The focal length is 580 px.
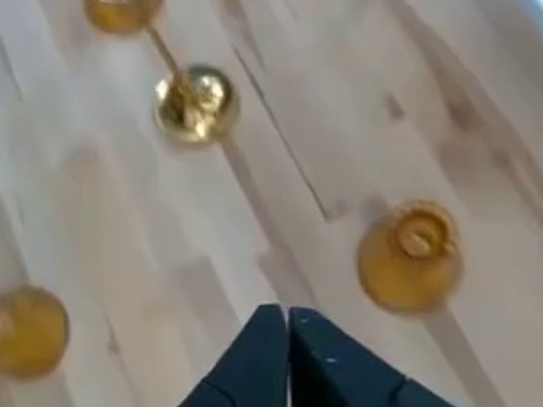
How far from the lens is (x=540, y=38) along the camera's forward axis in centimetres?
44.3

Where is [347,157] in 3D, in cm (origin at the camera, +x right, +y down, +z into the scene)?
(5.5, -3.3, 43.7)

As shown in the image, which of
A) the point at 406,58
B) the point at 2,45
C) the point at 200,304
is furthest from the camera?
the point at 2,45

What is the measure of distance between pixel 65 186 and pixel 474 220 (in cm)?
31.2

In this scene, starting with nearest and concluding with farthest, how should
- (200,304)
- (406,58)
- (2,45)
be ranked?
(200,304) < (406,58) < (2,45)

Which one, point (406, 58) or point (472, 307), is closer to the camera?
point (472, 307)

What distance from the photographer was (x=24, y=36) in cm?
51.3

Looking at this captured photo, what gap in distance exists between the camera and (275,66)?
0.468 metres

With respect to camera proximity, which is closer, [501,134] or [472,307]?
[472,307]

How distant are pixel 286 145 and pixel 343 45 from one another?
0.093 metres

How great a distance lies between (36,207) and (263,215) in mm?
185

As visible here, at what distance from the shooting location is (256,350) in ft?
0.278

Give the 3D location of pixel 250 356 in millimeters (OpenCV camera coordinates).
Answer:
(-3, 22, 82)

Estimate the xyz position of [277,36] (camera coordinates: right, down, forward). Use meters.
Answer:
(0.004, -0.133, 0.476)

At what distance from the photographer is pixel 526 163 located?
41.6 centimetres

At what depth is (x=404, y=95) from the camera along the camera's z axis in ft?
1.460

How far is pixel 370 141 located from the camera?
438 mm

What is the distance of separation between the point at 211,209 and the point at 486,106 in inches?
8.43

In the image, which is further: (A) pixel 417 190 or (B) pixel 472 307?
(A) pixel 417 190

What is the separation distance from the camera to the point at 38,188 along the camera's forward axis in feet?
1.530

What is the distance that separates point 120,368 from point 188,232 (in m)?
0.111

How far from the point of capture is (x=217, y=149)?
454 millimetres

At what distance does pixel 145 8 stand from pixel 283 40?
0.120 m
